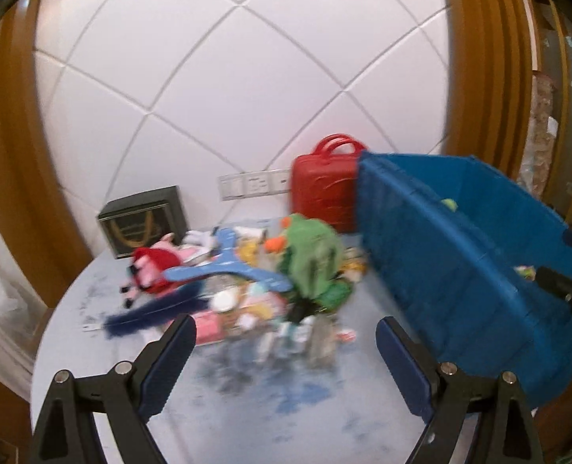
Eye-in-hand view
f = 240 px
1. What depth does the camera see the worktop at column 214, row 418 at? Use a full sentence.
From where the picture was taken, the worktop at column 214, row 418 is about 0.305 m away.
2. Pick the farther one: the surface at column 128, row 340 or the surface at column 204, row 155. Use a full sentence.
Of the two, the surface at column 128, row 340 and the surface at column 204, row 155, the farther is the surface at column 204, row 155.
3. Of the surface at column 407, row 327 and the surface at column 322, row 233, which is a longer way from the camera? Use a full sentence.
When the surface at column 407, row 327 and the surface at column 322, row 233 are compared by camera distance, the farther is the surface at column 322, row 233.
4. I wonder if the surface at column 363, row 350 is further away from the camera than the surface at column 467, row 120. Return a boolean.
False
